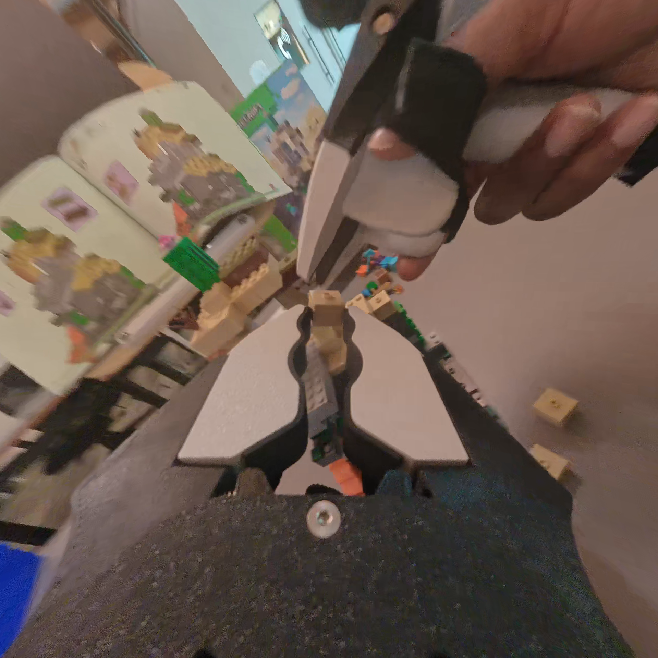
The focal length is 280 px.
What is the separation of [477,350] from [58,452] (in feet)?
7.60

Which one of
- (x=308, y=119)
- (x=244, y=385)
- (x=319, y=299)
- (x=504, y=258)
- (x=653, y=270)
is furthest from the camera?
(x=308, y=119)

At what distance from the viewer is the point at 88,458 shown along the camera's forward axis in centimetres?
267.4

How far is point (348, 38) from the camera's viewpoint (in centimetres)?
416.2

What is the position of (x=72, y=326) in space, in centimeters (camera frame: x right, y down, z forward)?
(-27.9, -0.3, 30.0)

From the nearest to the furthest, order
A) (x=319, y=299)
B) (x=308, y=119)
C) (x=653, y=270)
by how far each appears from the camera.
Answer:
(x=319, y=299)
(x=653, y=270)
(x=308, y=119)

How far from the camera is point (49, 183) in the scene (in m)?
0.29

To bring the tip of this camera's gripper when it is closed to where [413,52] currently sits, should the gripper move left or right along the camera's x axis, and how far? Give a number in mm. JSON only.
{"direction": "right", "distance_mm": 27}

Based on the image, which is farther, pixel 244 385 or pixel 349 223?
pixel 349 223

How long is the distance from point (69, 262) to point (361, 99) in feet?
1.16

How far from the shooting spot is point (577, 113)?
89mm

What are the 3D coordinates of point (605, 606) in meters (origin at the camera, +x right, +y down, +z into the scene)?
(0.126, 0.126, 0.126)

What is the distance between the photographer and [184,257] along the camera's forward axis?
0.17 metres

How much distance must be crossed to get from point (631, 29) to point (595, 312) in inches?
6.96

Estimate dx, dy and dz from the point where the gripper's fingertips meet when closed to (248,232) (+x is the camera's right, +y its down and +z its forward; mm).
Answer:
(-103, -116, 213)

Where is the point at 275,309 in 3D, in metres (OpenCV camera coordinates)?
(-0.043, -0.016, 0.222)

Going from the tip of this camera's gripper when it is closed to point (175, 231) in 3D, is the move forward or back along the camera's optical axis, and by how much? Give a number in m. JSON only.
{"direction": "forward", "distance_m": 0.156}

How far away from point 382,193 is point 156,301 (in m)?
0.30

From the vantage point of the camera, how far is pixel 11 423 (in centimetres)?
182.4

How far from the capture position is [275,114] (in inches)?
16.74

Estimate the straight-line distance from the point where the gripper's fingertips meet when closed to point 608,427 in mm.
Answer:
178

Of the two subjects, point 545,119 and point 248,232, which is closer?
point 545,119

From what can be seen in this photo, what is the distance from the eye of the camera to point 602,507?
0.14 m

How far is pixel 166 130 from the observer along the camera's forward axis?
1.021 ft

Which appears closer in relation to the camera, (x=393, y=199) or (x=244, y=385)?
(x=244, y=385)

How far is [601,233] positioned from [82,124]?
1.695 ft

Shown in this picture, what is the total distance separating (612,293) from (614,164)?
15.2 cm
